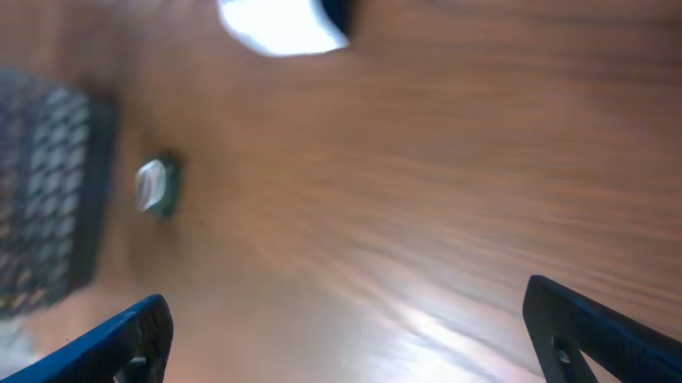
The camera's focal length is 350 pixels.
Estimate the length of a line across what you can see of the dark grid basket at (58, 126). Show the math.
True size: about 33.1 cm
Edge pixels: (58, 85), (58, 300)
Apparent size = 300 - 85 = 215 px
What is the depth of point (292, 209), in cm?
32.4
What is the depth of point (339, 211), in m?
0.293
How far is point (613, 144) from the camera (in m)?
0.188
